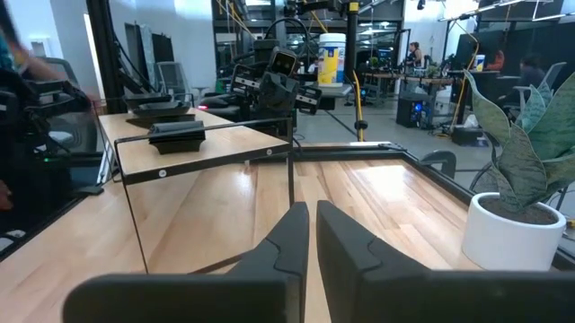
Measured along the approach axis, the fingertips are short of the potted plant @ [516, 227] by 18.9 cm.
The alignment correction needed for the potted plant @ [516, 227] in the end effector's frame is 25.4 cm to the right and 12.9 cm down.
